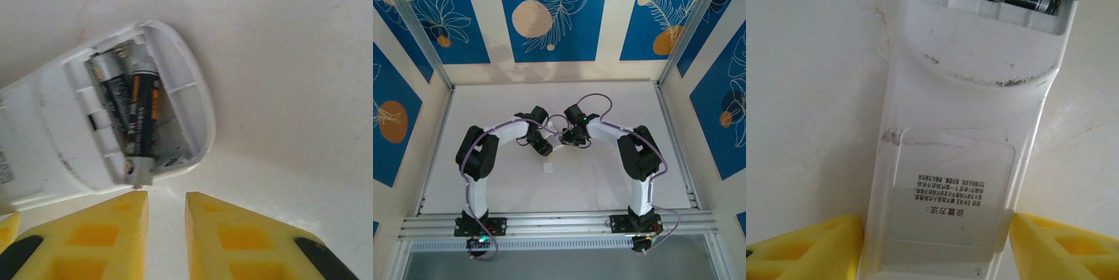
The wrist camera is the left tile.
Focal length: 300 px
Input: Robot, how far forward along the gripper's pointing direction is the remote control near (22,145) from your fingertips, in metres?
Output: Approximately 0.033 metres.
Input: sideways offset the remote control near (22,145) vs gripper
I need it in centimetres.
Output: 6.1 centimetres left.
